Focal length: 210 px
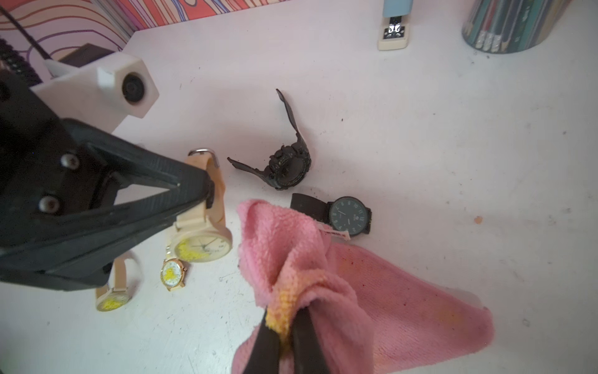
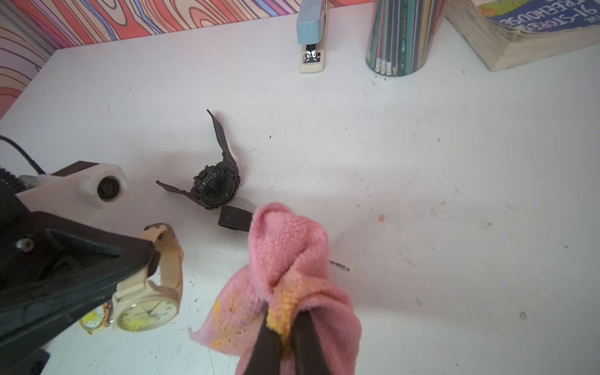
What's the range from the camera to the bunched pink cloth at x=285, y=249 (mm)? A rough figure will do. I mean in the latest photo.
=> 85
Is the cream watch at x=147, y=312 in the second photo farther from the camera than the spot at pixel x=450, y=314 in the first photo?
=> no
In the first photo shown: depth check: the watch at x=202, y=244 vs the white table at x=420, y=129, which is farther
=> white table
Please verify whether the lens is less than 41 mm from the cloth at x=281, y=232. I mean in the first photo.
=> no
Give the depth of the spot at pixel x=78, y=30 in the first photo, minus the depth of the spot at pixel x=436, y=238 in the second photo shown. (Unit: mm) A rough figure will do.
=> 332
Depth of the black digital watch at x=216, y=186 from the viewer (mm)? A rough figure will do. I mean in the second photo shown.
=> 249
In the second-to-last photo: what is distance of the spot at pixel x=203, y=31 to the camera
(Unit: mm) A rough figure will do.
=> 495
